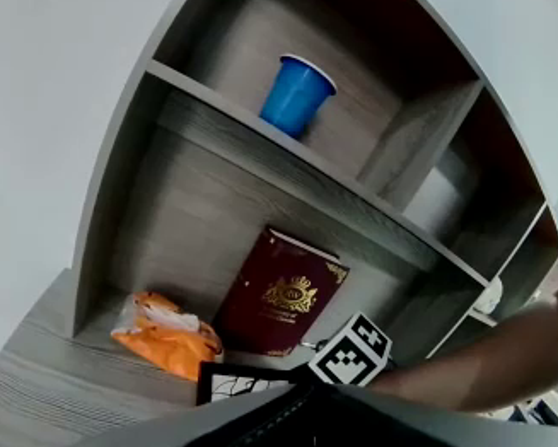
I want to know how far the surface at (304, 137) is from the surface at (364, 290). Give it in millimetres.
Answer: 339 millimetres.
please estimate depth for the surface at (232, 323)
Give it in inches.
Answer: 15.9 inches.
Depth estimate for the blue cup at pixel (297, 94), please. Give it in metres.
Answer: 0.268 metres.
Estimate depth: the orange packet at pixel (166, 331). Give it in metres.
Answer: 0.326 metres.
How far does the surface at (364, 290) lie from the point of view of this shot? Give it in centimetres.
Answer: 51.8 centimetres.
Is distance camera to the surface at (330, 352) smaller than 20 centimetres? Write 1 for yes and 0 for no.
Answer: 0
